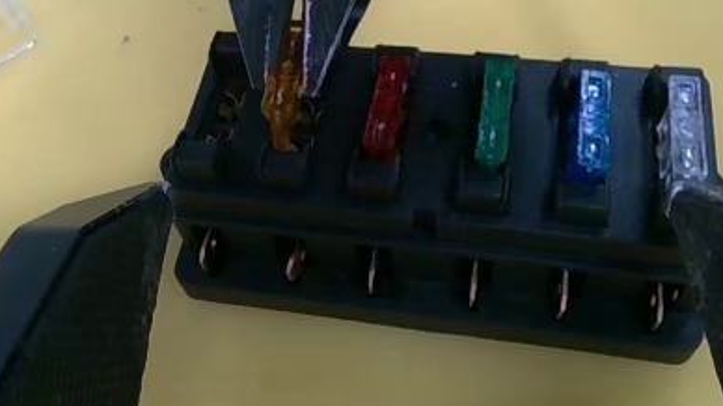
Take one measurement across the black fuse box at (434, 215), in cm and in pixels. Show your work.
Physical size: about 4.8 cm
Endpoints: (424, 328), (450, 55)
Size in pixels = sqrt((450 - 424)^2 + (328 - 55)^2) = 274 px
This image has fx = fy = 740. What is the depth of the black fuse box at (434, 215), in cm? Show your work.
Distance from the camera = focal length * physical size / size in pixels = 740 * 4.8 / 274 = 13.0 cm
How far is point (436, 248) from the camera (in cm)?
12.1
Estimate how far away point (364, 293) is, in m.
0.131
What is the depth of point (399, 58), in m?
0.127
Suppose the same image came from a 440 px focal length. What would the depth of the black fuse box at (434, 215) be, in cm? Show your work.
Distance from the camera = focal length * physical size / size in pixels = 440 * 4.8 / 274 = 7.7 cm
